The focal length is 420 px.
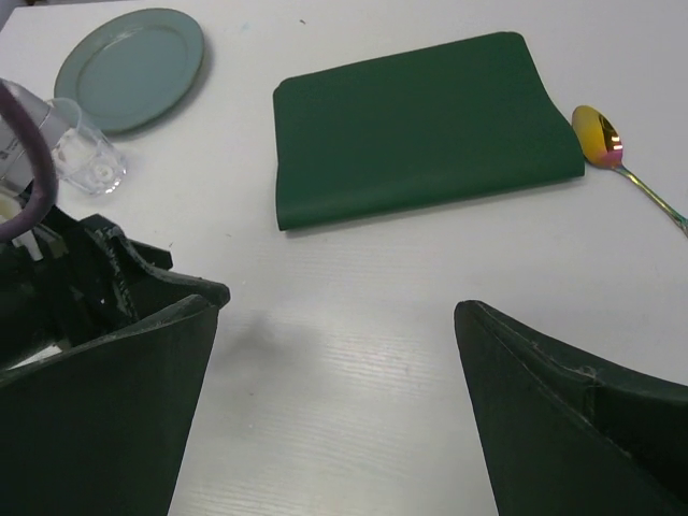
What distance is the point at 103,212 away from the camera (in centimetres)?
50.0

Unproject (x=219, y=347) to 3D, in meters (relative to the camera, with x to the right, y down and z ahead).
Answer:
(-0.117, 0.090, 0.407)

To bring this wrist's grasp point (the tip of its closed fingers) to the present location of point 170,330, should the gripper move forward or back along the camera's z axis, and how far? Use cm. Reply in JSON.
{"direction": "back", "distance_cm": 3.8}

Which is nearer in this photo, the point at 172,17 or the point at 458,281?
the point at 458,281

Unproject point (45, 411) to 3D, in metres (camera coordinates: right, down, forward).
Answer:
(-0.046, 0.024, 0.065)

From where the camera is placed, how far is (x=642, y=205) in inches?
15.34

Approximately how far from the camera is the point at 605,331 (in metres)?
0.353

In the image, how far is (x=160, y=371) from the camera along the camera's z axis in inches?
4.15

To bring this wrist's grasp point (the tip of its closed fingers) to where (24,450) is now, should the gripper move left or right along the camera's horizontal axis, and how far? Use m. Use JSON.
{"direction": "left", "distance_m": 0.044}

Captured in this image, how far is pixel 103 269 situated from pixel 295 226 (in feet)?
0.773

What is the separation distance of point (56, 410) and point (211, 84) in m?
0.560

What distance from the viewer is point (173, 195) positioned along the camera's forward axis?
0.490m

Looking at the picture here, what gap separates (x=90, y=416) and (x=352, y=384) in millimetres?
313

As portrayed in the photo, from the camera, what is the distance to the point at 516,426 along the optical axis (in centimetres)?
9.8

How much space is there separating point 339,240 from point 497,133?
0.198m

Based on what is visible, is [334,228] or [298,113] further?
[298,113]

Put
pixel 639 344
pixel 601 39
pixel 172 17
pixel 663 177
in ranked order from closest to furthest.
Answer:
pixel 639 344, pixel 663 177, pixel 601 39, pixel 172 17

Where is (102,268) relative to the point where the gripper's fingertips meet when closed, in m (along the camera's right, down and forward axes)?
(-0.115, -0.012, 0.057)

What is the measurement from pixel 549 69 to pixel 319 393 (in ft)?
1.399

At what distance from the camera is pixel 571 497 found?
77mm

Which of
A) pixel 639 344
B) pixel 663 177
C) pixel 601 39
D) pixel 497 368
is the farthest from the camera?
pixel 601 39

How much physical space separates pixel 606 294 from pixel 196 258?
15.64 inches

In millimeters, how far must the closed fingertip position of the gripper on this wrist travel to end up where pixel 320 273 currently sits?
270

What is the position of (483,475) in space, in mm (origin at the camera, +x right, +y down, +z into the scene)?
(111, 173, 328)

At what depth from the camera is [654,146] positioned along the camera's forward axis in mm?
410

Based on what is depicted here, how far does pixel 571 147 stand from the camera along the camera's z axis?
0.396 meters

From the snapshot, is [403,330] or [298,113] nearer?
[403,330]
